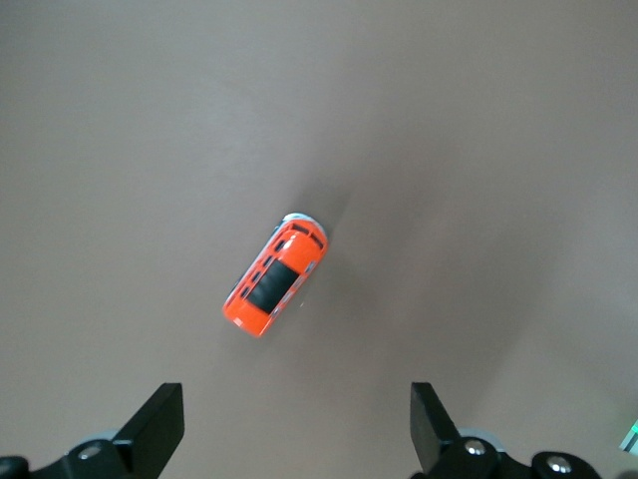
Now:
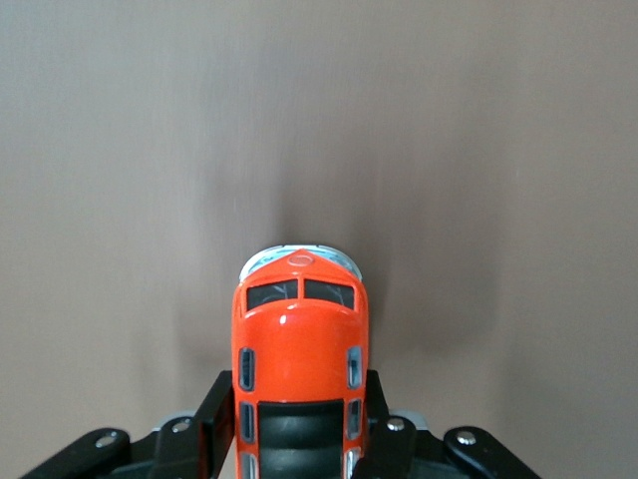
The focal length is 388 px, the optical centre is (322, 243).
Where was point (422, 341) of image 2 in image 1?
[324, 316]
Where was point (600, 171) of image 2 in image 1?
[415, 279]
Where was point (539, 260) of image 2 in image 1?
[380, 303]
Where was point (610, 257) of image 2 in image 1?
[407, 312]
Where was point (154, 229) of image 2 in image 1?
[242, 235]
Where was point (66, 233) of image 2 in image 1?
[209, 223]
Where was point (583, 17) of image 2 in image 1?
[428, 222]
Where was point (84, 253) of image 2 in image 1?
[212, 233]
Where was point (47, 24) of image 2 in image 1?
[237, 150]
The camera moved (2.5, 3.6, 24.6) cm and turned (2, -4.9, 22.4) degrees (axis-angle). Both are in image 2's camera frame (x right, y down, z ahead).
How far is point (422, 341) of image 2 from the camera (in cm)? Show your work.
Same point in image 1: (324, 316)
Lens distortion: small
Corrected for the turn = (324, 316) rotated by (-2, 4.9, -22.4) degrees = (387, 318)
Disparity in x = 387 - 422 = -35 px
Pixels from centre = 387 - 322 = 65 px
Depth = (focal length · move right - pixels from centre · move ahead) / disparity = (388 · 2.5 - 65 · 24.6) / (-35) = (970 - 1599) / (-35) = -629 / (-35) = 18.0 cm
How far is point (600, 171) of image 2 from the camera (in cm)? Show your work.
Same point in image 1: (415, 279)
Lens distortion: small
Corrected for the turn = (415, 279) rotated by (-2, 4.9, -22.4) degrees = (460, 248)
Disparity in x = 460 - 600 = -140 px
Pixels from centre = 460 - 322 = 138 px
Depth = (focal length · move right - pixels from centre · move ahead) / disparity = (388 · 2.5 - 138 · 24.6) / (-140) = (970 - 3394.8) / (-140) = -2424.8 / (-140) = 17.3 cm
